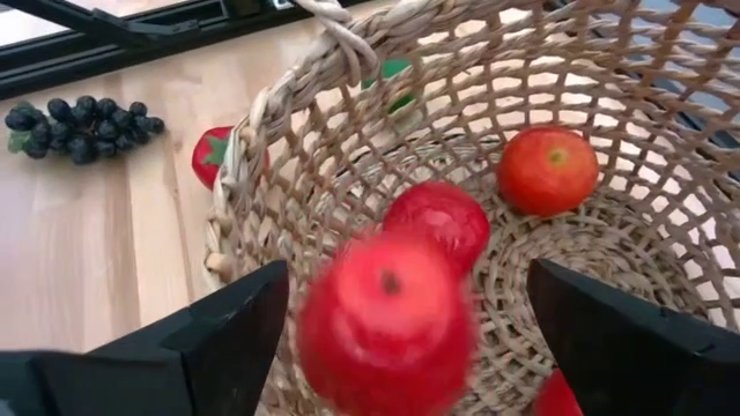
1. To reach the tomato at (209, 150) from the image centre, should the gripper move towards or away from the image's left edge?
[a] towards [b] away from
[a] towards
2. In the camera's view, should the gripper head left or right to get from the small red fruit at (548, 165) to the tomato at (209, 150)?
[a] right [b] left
[b] left
